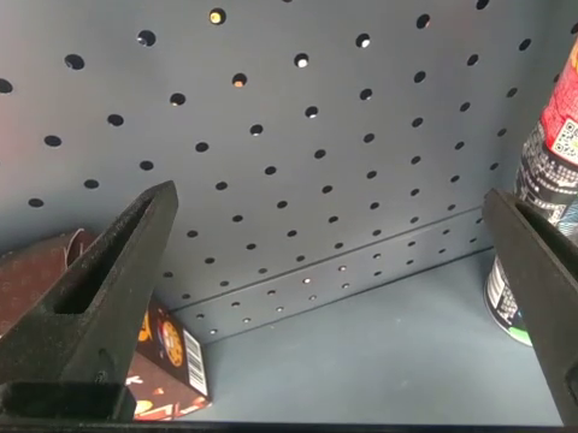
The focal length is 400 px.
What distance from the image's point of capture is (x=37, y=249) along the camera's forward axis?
170mm

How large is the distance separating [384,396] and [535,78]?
0.657ft

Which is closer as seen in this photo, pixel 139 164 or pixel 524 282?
pixel 524 282

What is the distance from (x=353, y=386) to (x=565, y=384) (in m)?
0.183

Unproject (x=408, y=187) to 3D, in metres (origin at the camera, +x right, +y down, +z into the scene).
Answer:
(0.069, -0.017, 0.226)

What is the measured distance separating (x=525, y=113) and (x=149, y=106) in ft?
0.619

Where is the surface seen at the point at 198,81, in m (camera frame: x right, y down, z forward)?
(-0.034, -0.051, 0.150)

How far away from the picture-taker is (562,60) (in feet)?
0.613

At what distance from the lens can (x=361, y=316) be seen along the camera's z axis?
0.285m

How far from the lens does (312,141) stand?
0.185 m

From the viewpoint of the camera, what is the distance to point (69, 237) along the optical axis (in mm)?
174

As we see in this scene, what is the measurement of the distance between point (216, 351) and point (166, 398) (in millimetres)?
62

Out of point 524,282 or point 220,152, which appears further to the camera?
point 220,152

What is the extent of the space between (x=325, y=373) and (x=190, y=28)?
22.0 cm

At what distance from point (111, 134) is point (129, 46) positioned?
37 millimetres

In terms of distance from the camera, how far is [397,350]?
264mm

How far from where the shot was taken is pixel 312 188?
20.7 centimetres

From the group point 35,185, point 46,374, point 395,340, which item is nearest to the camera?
point 46,374

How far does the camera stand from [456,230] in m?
0.270

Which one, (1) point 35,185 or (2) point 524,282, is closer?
(2) point 524,282

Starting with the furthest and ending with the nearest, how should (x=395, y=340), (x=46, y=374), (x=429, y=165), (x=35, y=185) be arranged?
(x=395, y=340) → (x=429, y=165) → (x=35, y=185) → (x=46, y=374)

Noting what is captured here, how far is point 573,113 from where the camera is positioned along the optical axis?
14.3cm

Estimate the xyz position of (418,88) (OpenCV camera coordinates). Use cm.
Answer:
(5.9, -5.8, 17.8)
